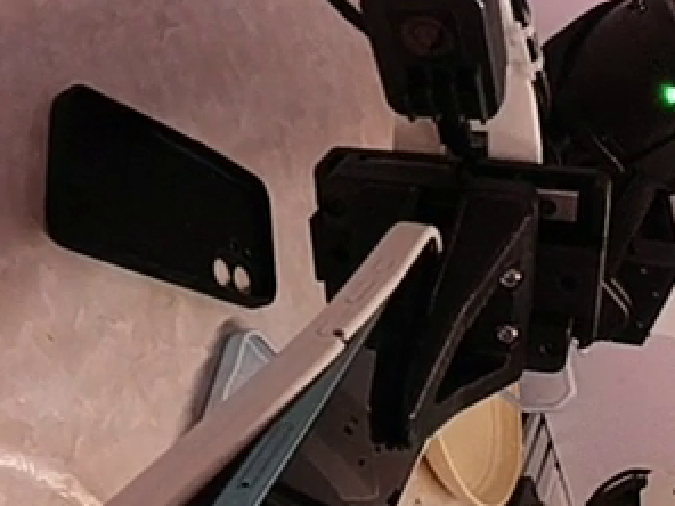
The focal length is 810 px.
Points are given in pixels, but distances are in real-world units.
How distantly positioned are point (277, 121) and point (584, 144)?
0.243 metres

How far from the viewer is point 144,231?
360 mm

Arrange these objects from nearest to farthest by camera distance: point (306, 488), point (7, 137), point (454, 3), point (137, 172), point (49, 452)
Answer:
point (306, 488)
point (454, 3)
point (49, 452)
point (7, 137)
point (137, 172)

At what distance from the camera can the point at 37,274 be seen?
0.304 meters

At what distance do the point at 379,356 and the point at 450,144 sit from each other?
89 mm

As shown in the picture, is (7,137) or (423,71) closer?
(423,71)

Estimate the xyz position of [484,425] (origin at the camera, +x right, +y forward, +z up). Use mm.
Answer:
(125, 667, -146)

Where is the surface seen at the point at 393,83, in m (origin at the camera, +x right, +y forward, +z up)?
(0.017, 0.232, 0.049)

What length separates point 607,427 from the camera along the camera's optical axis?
0.813 m

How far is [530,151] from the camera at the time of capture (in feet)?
0.866

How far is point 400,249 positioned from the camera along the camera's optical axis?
20.7cm

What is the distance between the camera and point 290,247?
0.479 meters

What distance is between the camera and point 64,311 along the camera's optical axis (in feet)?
1.021

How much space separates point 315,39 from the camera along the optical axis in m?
0.590

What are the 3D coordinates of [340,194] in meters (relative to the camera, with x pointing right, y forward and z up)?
(0.001, 0.267, 0.019)

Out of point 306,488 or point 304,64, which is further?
point 304,64

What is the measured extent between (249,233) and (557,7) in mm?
433

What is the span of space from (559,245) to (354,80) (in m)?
0.404

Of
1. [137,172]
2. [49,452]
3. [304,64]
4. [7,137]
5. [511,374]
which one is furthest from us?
[304,64]

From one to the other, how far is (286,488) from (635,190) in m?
0.218

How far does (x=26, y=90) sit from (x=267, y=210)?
0.163m

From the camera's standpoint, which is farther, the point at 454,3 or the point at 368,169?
the point at 368,169

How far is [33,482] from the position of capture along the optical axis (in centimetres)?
27.5
